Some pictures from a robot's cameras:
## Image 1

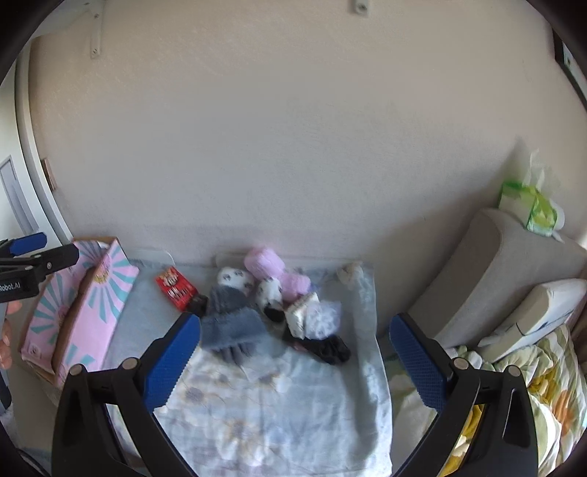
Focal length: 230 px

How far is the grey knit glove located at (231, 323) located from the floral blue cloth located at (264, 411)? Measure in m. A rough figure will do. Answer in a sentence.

Measured in 3D, the distance from the grey knit glove located at (231, 323) to the floral blue cloth located at (264, 411) is 0.14 m.

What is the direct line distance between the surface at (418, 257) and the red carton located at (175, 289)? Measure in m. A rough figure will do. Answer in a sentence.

The vector from the surface at (418, 257) to the red carton located at (175, 289) has a length of 0.47 m.

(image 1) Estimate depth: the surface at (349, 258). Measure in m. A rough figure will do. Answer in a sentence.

The distance between the lens and the surface at (349, 258) is 0.41 m.

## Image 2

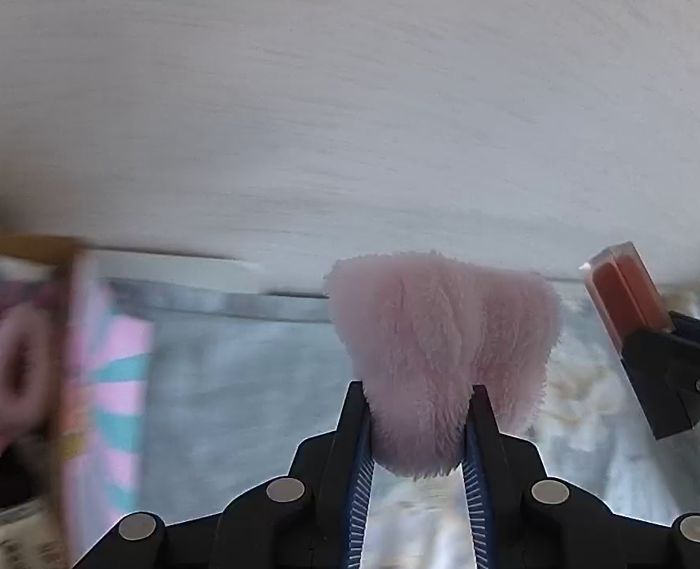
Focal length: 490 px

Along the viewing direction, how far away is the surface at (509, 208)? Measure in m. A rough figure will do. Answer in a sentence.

The distance from the camera to the surface at (509, 208) comes out to 0.31 m.

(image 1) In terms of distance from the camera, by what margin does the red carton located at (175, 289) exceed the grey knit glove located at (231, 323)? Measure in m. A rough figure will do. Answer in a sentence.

The distance from the camera to the red carton located at (175, 289) minus the distance to the grey knit glove located at (231, 323) comes out to 0.07 m.

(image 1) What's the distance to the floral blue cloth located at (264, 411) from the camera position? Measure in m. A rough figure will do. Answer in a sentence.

The z-distance from the camera to the floral blue cloth located at (264, 411) is 0.26 m.

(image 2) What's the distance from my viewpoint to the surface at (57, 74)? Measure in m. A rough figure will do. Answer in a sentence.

The distance between the lens and the surface at (57, 74) is 0.19 m.

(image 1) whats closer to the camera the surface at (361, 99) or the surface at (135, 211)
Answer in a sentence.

Of the surface at (361, 99) and the surface at (135, 211), the one in front from the camera's view is the surface at (361, 99).

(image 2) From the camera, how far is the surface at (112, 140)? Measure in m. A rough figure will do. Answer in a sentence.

The distance from the camera to the surface at (112, 140) is 0.24 m.

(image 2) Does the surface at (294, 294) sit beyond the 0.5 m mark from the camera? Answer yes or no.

no

